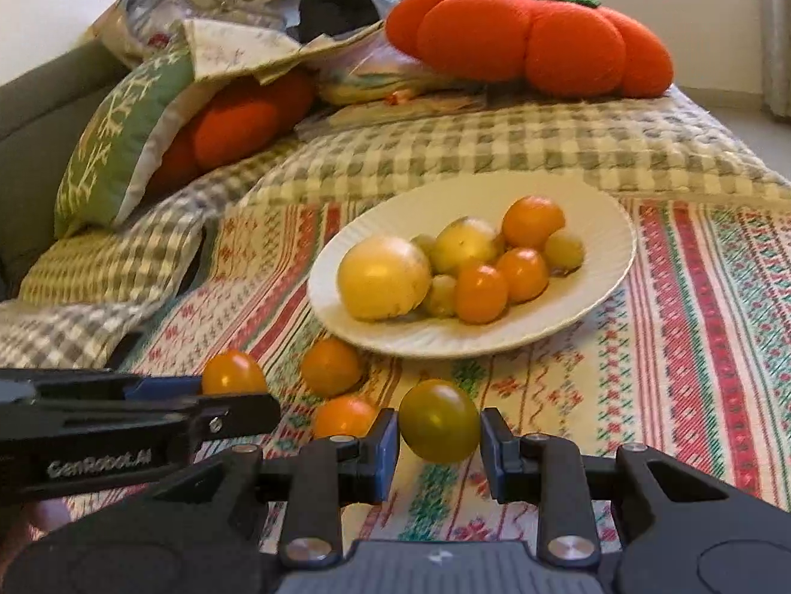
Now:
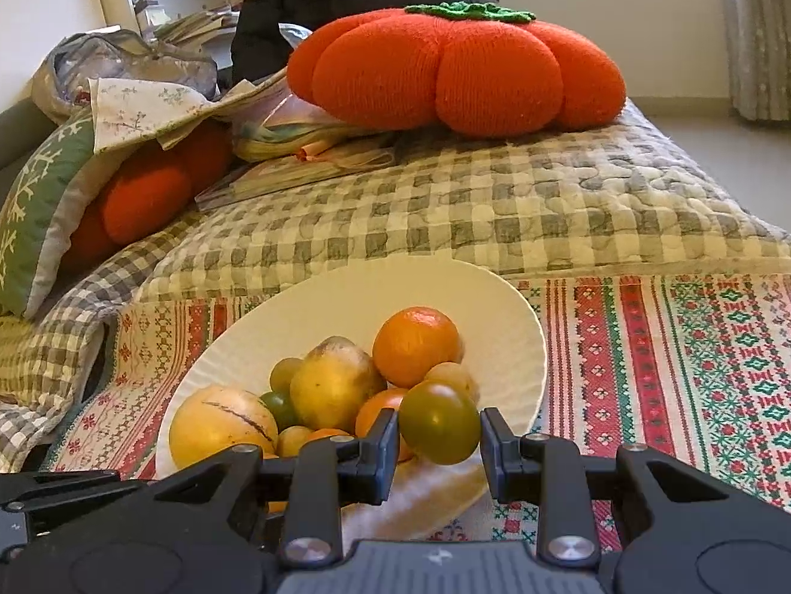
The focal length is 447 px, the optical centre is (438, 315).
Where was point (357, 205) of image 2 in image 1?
[462, 135]
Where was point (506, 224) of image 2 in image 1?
[588, 155]
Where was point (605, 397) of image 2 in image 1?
[668, 276]
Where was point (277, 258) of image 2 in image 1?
[393, 170]
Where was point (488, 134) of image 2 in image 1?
[564, 93]
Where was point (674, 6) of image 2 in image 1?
[713, 2]
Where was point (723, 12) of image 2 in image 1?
[760, 12]
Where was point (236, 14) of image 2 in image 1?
out of view
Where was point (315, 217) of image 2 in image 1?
[424, 141]
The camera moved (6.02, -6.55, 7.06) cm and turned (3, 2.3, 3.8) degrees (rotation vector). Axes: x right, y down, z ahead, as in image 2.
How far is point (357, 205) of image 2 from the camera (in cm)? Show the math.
Match in image 1: (462, 135)
Lens distortion: too large to triangulate
Depth ≈ 34.6 cm
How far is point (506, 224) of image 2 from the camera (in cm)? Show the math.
Match in image 1: (588, 155)
Lens distortion: too large to triangulate
Depth ≈ 29.1 cm
